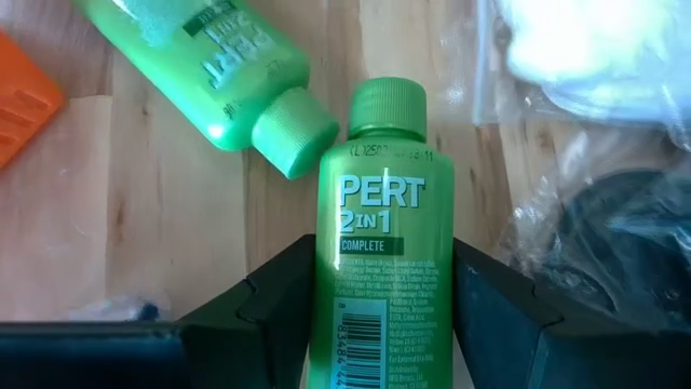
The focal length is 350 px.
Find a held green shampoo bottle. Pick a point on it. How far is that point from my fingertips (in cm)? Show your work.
Where the fingertips would meet: at (380, 258), depth ≈ 11.0 cm
Held green shampoo bottle: at (384, 238), depth ≈ 8.2 cm
Ahead = object depth − fingertip depth = 8.2 − 11.0 = -2.8 cm
Right of the fingertips ≈ -0.1 cm
Down from the fingertips ≈ -0.9 cm
Distance = √(ahead² + right² + down²) = √((-2.8)² + (-0.1)² + (-0.9)²) = 2.9 cm
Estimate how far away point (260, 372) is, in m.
0.058
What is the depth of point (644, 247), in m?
0.094
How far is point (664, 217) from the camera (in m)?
0.094
